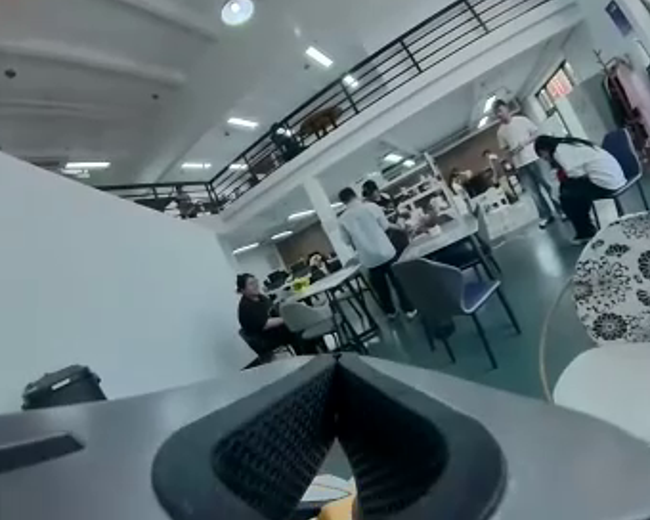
<question>Camera distance of the point at (x=88, y=33)?</question>
<answer>I'd say 3.30 meters.</answer>
<question>Report the depth value at the point at (x=398, y=14).</question>
<answer>Estimated at 3.88 meters.</answer>
<question>Compute the depth of the point at (x=94, y=96) in camera coordinates.</question>
<answer>Close to 4.60 meters.</answer>
<question>From the camera's point of view, which is nearer: the point at (x=303, y=18) or the point at (x=564, y=243)?</question>
<answer>It's the point at (x=564, y=243).</answer>
<question>Does the gap between the lens and the point at (x=169, y=281) exceed 8 meters? Write 1 for yes and 0 for no.</question>
<answer>0</answer>
<question>Where along the depth axis is the point at (x=524, y=4), counting from the camera?</question>
<answer>Maybe 2.81 meters.</answer>
